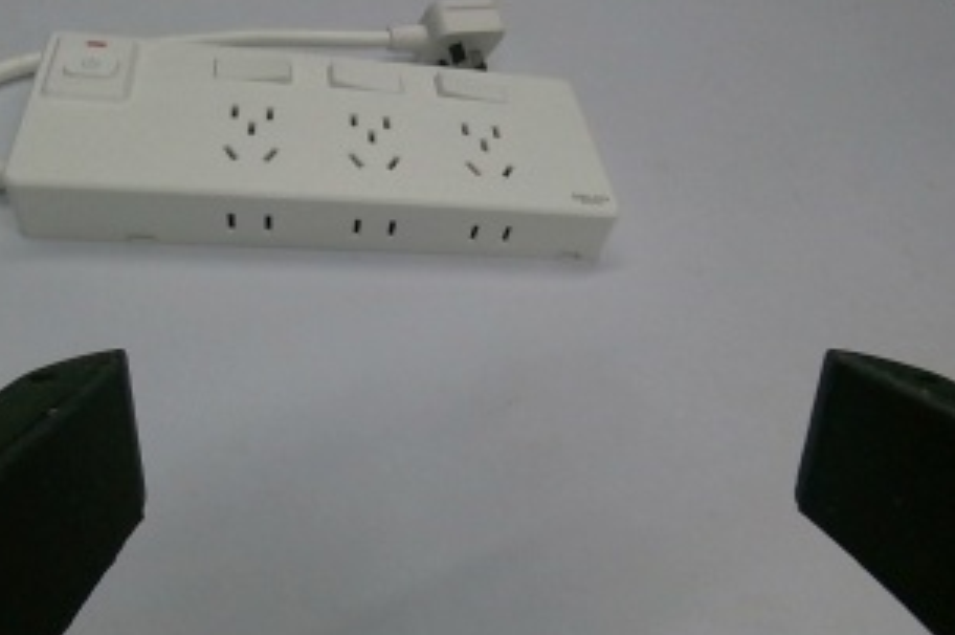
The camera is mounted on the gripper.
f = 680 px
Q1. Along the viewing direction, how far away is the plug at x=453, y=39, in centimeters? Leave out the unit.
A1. 30.0

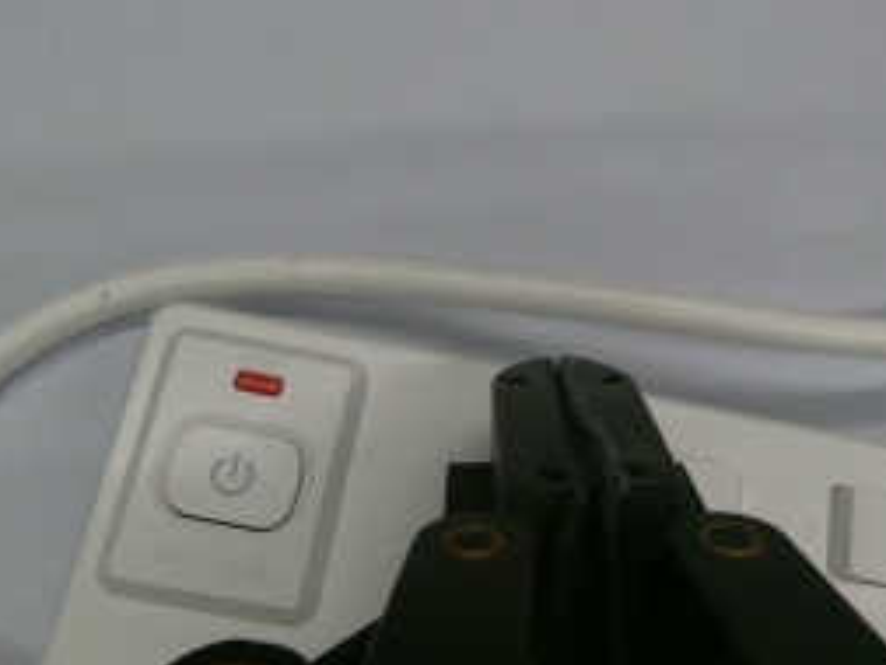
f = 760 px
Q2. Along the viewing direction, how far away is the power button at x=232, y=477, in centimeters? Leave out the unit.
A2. 10.4

